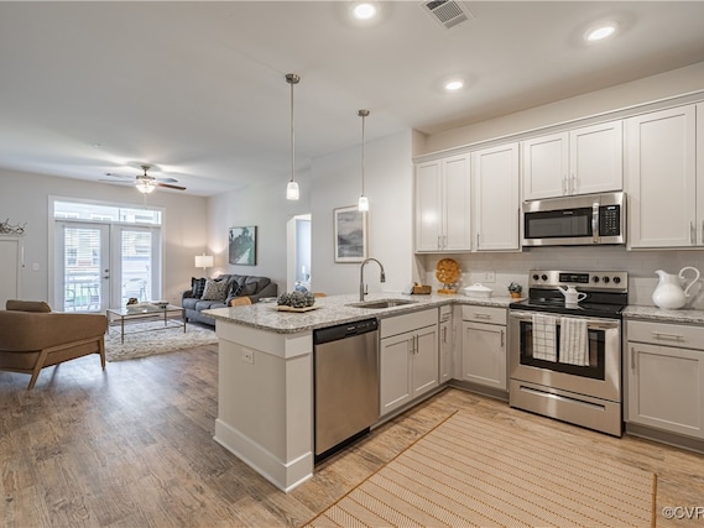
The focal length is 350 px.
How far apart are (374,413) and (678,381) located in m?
2.08

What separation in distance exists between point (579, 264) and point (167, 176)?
649cm

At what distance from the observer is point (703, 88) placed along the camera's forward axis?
106 inches

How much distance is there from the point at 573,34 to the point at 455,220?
1.82 m

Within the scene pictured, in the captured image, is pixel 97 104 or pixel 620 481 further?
pixel 97 104

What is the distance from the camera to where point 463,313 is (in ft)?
11.3

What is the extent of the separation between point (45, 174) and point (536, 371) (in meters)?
8.37

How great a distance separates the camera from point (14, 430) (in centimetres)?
262

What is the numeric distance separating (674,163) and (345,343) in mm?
2790

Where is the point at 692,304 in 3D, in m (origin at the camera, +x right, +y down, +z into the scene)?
(2.61, 0.31, 2.79)

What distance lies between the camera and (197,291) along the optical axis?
287 inches

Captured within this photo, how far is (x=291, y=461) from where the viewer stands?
2.03 meters

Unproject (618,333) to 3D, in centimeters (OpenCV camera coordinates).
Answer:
(194, 51, 264)

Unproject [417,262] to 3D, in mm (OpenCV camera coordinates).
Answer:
(763, -14, 4184)

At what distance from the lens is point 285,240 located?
671 centimetres

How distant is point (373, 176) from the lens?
4445mm

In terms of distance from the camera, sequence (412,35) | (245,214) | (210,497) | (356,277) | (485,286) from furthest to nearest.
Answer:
(245,214) > (356,277) > (485,286) > (412,35) > (210,497)

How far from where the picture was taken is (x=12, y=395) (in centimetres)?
330

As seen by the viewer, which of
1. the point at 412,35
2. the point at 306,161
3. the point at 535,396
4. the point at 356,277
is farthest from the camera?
the point at 306,161

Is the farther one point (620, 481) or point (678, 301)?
point (678, 301)

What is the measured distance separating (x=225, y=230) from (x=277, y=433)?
22.4 ft

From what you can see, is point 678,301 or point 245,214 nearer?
point 678,301

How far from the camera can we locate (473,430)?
8.98 ft
